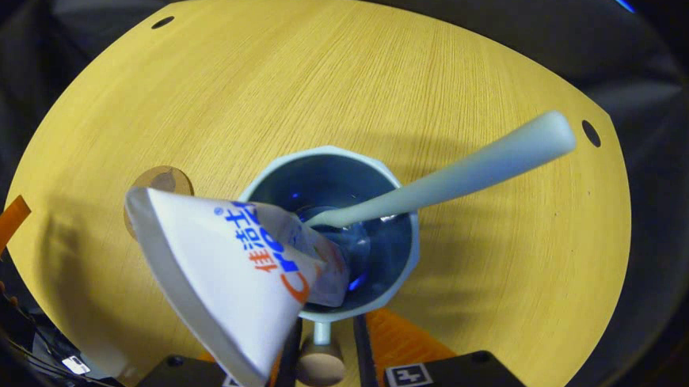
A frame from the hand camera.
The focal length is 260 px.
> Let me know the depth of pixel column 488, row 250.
199 millimeters
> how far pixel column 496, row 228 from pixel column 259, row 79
297 millimeters
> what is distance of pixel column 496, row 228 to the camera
205 millimeters
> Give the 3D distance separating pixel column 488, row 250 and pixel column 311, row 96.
237 millimeters
